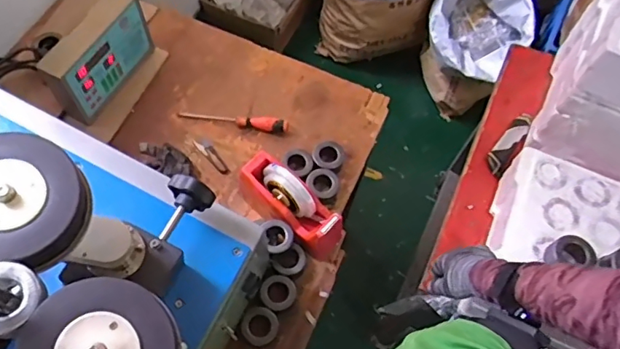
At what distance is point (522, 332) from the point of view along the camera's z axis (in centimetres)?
60.6

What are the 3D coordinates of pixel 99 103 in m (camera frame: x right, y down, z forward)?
(-0.412, -0.139, 0.999)

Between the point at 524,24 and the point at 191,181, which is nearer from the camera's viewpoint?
the point at 191,181

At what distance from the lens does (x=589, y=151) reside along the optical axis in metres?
0.914

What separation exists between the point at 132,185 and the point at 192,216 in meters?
0.100

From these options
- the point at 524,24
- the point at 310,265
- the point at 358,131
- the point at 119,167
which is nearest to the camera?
the point at 119,167

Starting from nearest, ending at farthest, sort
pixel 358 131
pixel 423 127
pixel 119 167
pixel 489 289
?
pixel 489 289 < pixel 119 167 < pixel 358 131 < pixel 423 127

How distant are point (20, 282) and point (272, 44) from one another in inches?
57.23

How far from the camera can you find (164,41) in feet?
3.660

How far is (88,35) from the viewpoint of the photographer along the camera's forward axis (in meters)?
0.934

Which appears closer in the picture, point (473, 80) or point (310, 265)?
point (310, 265)

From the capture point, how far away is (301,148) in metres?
1.007

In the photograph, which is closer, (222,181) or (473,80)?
(222,181)

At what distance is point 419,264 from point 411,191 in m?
0.432

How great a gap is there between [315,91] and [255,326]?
1.636 ft

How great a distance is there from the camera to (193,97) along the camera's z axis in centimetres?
105.9

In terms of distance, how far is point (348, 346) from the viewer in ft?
4.741

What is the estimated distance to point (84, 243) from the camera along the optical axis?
22.34 inches

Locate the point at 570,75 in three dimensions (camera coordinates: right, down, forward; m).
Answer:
(0.425, -0.162, 0.874)

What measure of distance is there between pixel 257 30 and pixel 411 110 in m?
0.607

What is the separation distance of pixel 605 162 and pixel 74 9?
1116mm

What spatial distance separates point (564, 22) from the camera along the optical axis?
161.4 centimetres

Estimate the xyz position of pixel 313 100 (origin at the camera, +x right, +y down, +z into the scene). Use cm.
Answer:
(0.6, -15.2, 107.6)
